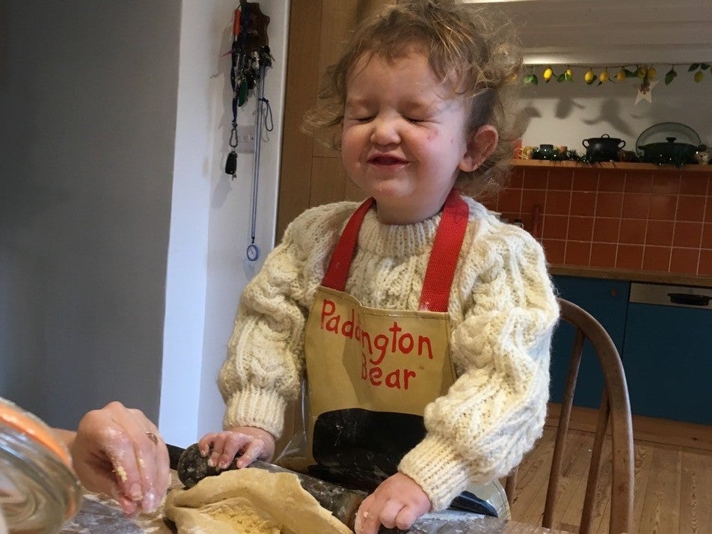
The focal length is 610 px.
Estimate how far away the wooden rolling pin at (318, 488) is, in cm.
56.6
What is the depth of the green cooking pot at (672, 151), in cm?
317.6
